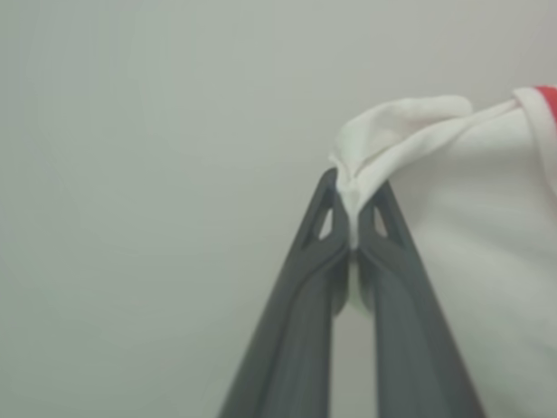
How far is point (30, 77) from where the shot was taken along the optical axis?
30.7 centimetres

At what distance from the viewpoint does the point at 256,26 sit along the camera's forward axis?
0.936 ft

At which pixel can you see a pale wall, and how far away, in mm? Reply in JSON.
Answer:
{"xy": [62, 63], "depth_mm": 302}

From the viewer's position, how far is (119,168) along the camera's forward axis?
12.41 inches

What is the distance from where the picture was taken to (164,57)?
29.6cm

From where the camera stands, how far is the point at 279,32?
284mm

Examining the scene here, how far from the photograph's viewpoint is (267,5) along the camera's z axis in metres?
0.28

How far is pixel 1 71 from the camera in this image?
0.31 meters
